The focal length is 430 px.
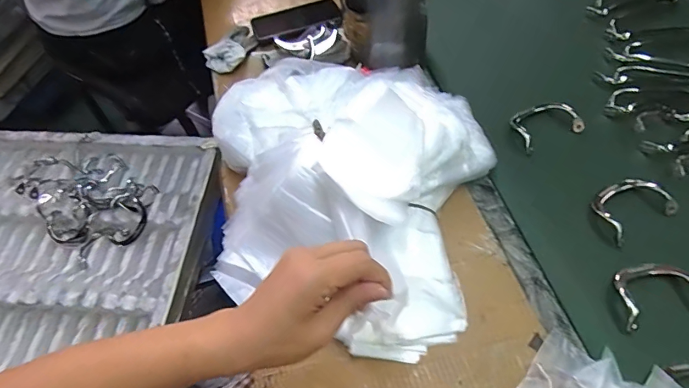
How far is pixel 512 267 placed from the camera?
1.705 ft

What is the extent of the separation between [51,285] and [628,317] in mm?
870

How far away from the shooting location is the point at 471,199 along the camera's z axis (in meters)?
0.566

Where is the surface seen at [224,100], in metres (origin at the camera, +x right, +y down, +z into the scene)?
(-0.163, -0.127, 0.582)

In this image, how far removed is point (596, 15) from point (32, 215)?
1.087 meters

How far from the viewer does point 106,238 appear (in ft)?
2.681

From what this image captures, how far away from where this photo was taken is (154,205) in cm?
81.5

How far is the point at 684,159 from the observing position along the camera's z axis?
0.573 m

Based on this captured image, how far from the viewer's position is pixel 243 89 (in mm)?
577

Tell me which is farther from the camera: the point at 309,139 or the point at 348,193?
the point at 309,139

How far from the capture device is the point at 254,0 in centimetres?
82.7

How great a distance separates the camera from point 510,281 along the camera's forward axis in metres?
0.510

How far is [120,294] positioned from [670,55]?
0.981 metres

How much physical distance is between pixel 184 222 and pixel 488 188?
1.769ft

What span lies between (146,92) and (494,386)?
1017mm

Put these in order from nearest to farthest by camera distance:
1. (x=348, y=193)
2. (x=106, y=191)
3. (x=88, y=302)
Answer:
(x=348, y=193) → (x=88, y=302) → (x=106, y=191)

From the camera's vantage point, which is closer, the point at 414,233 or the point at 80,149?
the point at 414,233

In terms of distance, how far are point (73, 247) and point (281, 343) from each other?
69.6 cm

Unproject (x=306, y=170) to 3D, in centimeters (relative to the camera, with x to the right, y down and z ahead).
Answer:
(-4.3, -2.7, 49.1)

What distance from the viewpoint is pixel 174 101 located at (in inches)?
44.28

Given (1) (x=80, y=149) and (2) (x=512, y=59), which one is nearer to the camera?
(2) (x=512, y=59)

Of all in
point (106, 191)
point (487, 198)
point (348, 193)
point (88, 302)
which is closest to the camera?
point (348, 193)

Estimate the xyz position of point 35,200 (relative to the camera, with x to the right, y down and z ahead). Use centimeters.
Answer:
(-60.1, 1.3, 83.4)
